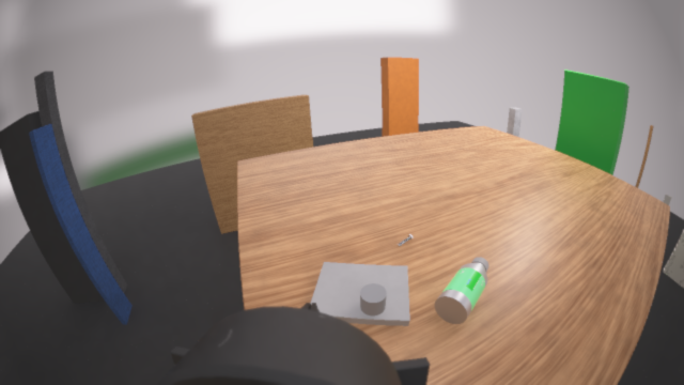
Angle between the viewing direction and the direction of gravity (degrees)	64
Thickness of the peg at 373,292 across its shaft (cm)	3
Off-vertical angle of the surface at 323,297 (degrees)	90
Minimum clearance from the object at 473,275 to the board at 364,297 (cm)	3
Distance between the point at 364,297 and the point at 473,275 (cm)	16
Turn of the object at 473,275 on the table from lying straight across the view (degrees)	45
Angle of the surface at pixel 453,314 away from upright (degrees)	0
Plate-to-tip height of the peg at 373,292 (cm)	3
